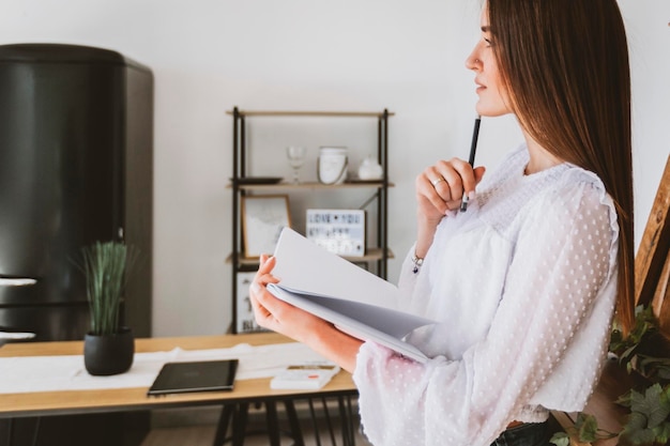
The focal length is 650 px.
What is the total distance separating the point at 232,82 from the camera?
361 cm

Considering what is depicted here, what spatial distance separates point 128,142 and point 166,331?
44.1 inches

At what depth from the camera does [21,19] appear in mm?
3439

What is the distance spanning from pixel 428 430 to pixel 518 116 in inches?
17.8

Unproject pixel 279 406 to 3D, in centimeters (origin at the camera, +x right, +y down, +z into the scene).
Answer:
(-30, 99, 350)

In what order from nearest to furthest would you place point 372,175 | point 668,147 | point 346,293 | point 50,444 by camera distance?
point 346,293, point 668,147, point 50,444, point 372,175

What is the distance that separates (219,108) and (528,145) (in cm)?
278

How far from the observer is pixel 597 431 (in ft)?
3.32

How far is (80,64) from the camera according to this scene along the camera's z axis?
299 centimetres

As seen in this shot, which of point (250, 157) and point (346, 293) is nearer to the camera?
point (346, 293)

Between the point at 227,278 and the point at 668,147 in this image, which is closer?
the point at 668,147

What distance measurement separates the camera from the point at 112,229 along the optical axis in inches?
121

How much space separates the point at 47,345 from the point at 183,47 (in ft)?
6.33

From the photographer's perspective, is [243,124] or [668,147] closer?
[668,147]

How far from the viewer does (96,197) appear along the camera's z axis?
3.03 metres

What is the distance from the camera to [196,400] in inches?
68.2

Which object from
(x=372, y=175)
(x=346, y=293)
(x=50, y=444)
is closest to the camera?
(x=346, y=293)

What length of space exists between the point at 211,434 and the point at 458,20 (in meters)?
2.58

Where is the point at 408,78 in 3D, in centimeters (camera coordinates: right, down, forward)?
(42, -82, 370)

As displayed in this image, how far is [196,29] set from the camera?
3553mm

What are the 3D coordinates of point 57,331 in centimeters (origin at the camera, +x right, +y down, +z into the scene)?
(-128, 50, 300)

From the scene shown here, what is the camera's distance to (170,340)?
7.50 ft

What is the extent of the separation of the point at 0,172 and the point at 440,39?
239 cm
